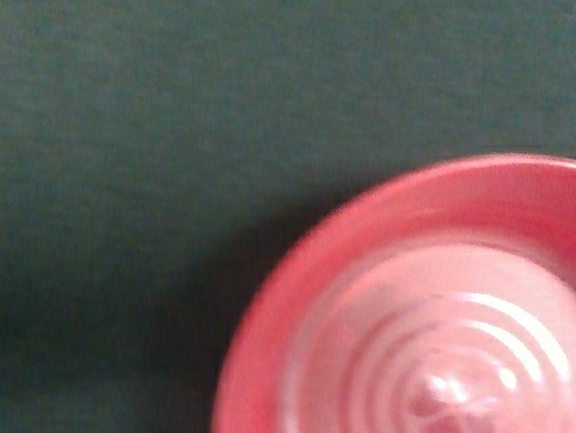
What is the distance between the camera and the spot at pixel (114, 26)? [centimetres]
21.7 cm.
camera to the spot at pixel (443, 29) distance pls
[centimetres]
About 22.1 cm from the camera.
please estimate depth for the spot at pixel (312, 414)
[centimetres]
Looks like 21.4 cm.
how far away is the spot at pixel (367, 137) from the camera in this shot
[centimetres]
Approximately 21.9 cm.
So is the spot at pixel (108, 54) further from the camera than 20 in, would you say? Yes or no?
No.
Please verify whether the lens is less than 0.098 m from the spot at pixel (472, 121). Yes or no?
No.
